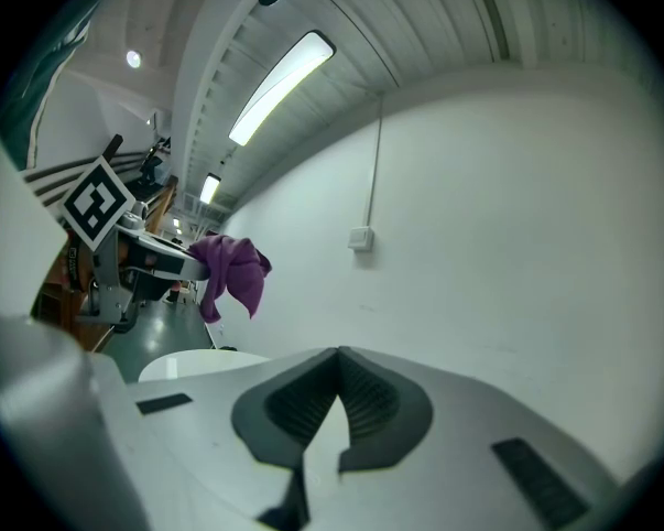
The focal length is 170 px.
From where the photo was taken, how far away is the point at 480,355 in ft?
1.020

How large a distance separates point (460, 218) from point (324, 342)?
699 mm

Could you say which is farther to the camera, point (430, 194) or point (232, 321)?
point (232, 321)

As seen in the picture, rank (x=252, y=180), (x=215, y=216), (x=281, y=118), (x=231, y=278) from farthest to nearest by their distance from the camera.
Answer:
(x=215, y=216)
(x=252, y=180)
(x=281, y=118)
(x=231, y=278)

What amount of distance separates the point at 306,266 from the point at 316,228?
0.722ft

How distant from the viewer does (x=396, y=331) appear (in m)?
0.493

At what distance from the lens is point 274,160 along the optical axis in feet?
6.323

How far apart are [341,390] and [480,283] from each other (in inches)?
19.08

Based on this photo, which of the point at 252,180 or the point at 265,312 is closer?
the point at 265,312

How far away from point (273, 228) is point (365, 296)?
3.442 ft

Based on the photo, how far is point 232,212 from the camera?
315.2cm

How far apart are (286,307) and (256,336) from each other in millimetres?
433

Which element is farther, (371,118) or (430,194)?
(371,118)

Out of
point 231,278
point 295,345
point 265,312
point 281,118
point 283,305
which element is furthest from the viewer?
point 281,118

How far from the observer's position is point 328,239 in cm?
83.0

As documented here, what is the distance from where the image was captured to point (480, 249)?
37.7 cm

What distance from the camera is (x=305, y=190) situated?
3.794 ft

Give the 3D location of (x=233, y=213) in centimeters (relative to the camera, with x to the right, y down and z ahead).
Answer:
(-198.6, -105.1, 302.6)

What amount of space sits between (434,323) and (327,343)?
431 mm

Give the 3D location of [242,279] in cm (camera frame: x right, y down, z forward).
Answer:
(-11.9, 1.8, 20.7)

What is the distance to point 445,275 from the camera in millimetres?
435

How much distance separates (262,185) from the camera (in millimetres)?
2069

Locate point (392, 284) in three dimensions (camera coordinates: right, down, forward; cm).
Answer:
(20.8, 6.7, 54.6)
